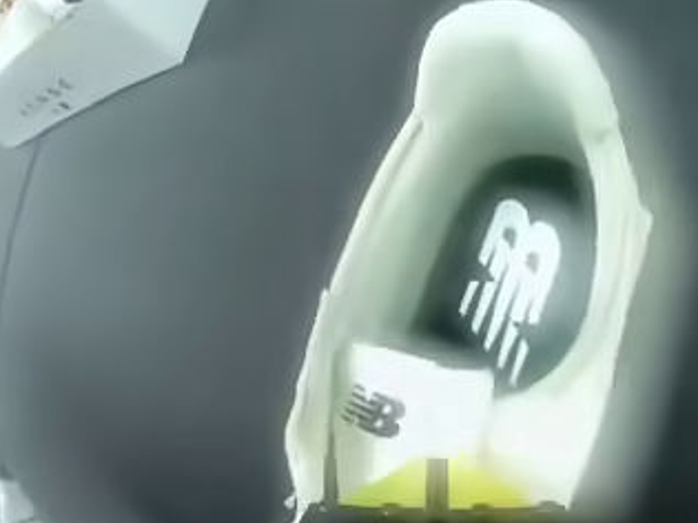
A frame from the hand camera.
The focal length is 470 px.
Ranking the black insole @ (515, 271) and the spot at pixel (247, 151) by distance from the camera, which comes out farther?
the spot at pixel (247, 151)

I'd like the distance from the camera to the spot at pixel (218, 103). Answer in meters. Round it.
0.30 m

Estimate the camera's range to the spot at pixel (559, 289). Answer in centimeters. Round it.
14 cm

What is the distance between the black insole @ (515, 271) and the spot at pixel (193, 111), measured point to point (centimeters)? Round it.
26 cm

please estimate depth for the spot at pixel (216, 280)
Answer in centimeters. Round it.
26 cm

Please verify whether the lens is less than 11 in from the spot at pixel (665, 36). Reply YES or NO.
YES

